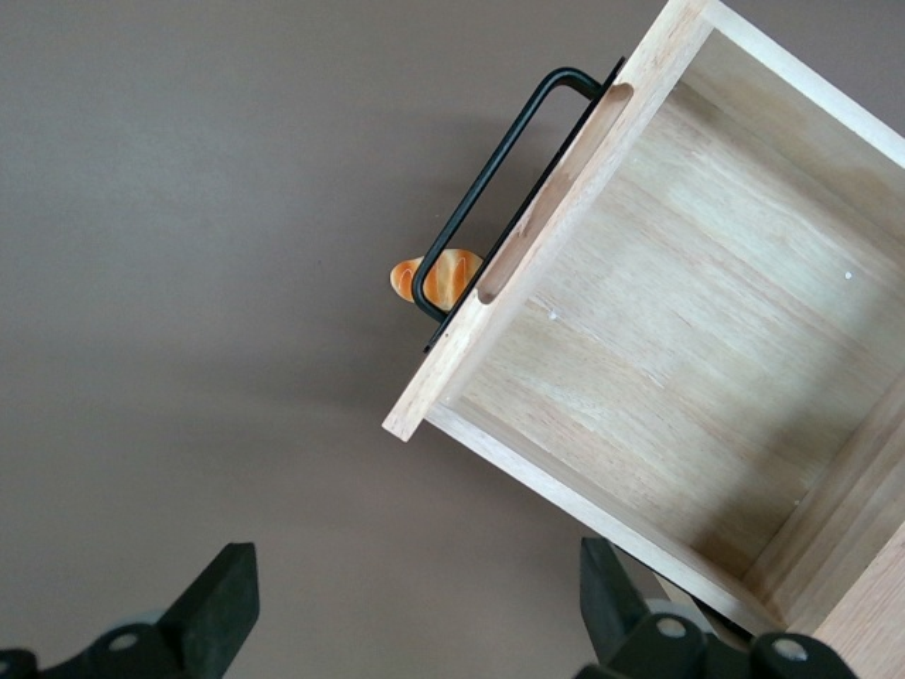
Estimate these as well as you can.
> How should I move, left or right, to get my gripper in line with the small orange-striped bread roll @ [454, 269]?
right
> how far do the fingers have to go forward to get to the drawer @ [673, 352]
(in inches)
8.7in
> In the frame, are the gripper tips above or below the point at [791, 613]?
above
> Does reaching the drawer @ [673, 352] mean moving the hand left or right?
right
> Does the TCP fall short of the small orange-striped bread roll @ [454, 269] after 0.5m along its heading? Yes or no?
no
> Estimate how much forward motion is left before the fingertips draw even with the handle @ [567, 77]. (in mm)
187mm
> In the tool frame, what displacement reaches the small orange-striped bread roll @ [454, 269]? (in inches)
right 0.5in; up 2.6in; forward 15.8in
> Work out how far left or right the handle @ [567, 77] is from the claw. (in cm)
right 7.8cm
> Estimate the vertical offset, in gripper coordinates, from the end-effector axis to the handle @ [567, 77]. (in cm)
up 18.1cm
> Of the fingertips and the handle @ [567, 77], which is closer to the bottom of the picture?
the fingertips
